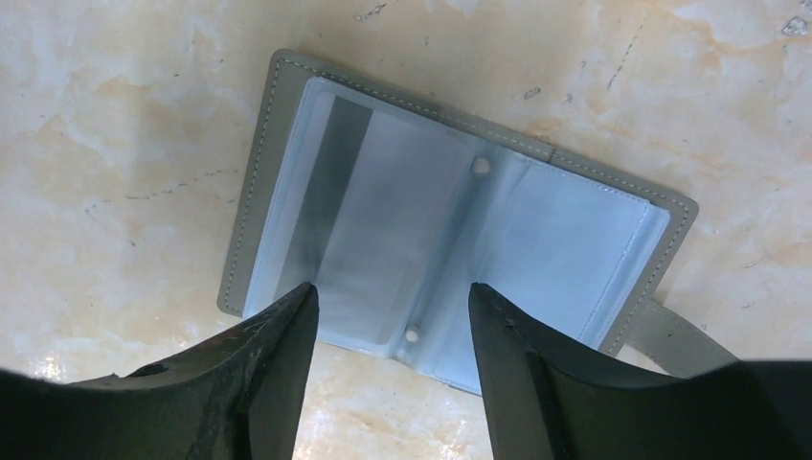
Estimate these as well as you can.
### If I slice the image with a vertical cut through the gripper, which piece, left or right, would contain the grey closing strap at pixel (664, 335)?
right

### Suppose a fan blew on the grey closing strap at pixel (664, 335) from the side that faces away from the centre of the picture. Which way would it get pushed, right or left?
left

